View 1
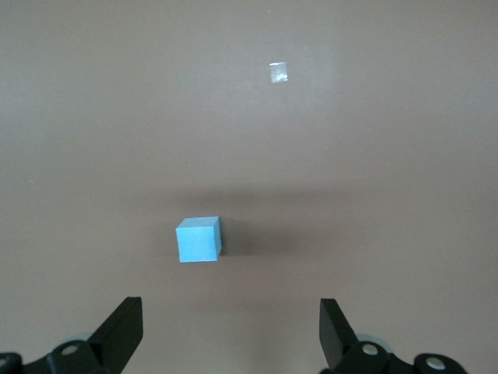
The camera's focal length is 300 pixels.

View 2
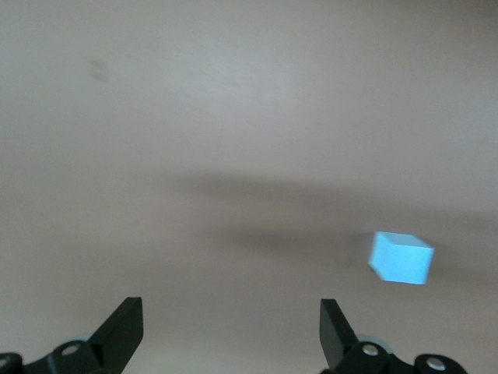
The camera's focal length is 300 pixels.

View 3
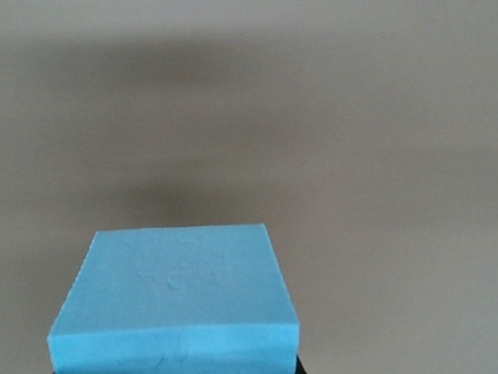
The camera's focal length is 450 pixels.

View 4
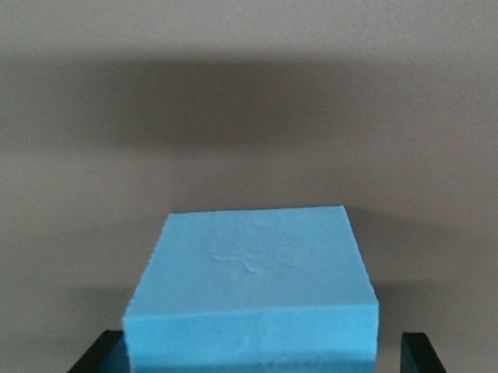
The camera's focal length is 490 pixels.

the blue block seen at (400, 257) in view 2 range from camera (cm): 45.0
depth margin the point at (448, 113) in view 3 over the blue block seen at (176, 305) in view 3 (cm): 20.0
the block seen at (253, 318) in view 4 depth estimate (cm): 11.7
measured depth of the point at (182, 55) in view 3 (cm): 27.1
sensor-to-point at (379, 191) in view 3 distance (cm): 33.5
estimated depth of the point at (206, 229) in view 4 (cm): 15.8
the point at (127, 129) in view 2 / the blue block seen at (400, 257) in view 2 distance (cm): 45.8
